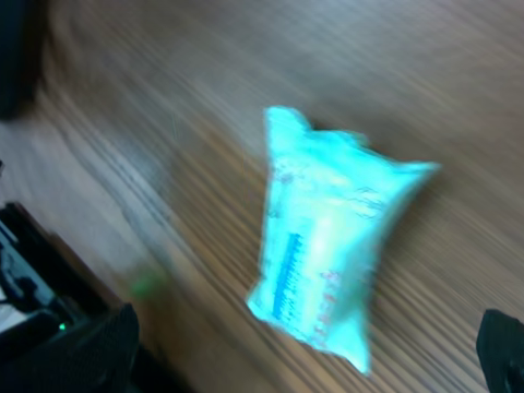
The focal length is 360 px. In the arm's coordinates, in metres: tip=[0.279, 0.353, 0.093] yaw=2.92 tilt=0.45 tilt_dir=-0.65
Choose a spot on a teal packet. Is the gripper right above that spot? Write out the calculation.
Teal packet: pixel (341, 190)
Going straight down, the gripper lands at: (371, 238)
Gap right in the picture ≈ -0.014 m
Gap up in the picture ≈ 0.020 m
Picture right, in the arm's axes = (cos(yaw), sin(yaw)) = (cos(2.92), sin(2.92)) = (-0.976, 0.220)
Picture up, in the arm's axes = (-sin(yaw), cos(yaw)) = (-0.220, -0.976)
Move = gap right * picture right + gap up * picture up = -0.014 * (-0.976, 0.220) + 0.020 * (-0.220, -0.976) = (0.009, -0.023) m
Target = tip + move = (0.279, 0.353) + (0.009, -0.023) = (0.288, 0.330) m
Distance to move = sqrt(0.009^2 + (-0.023)^2) = 0.025 m
Lined up (within 0.02 m)? 0.025 >= 0.02, so no
